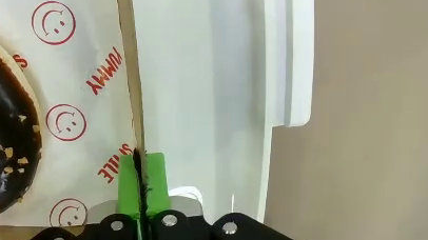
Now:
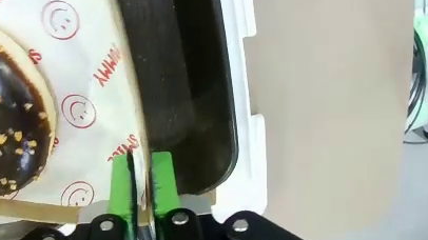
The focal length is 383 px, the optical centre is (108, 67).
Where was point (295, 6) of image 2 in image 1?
[396, 55]
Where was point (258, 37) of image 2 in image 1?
[313, 119]
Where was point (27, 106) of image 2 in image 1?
moved
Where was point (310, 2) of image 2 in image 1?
[421, 48]
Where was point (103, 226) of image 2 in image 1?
on the gripper
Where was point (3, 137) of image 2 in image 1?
moved
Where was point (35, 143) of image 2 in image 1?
moved
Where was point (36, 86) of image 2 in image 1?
moved
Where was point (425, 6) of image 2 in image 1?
out of view
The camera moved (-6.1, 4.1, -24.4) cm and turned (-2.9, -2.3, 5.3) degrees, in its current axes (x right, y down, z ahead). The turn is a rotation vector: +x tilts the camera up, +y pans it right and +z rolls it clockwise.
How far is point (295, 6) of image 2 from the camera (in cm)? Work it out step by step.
Match in image 1: (396, 55)
Lens distortion: too large to triangulate
Estimated depth ≈ 39.1 cm
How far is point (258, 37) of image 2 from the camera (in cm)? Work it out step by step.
Match in image 1: (313, 119)
Lens distortion: too large to triangulate
Estimated depth ≈ 40.7 cm
